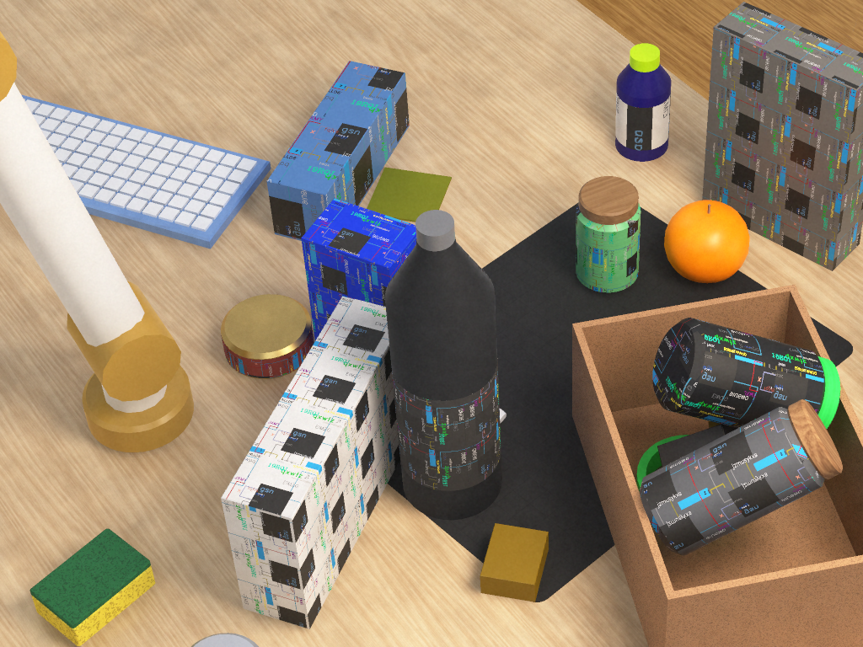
Question: Tell me how far into the scene the can at <266, 336> sits, measured from the camera. (Unit: centimeters)
Answer: 180 centimetres

Question: How far into the scene is the box at <340, 147>, counting from the camera in centimeters?
Answer: 193 centimetres

Question: How far into the scene is the tile at <408, 194>, counting from the camera in centimeters?
Answer: 198 centimetres

Question: What's the range from the camera to point <374, 397> in centimeters?
Answer: 163 centimetres

Question: Who is nearer to the camera, point <774, 618> or point <834, 344>?
Answer: point <774, 618>

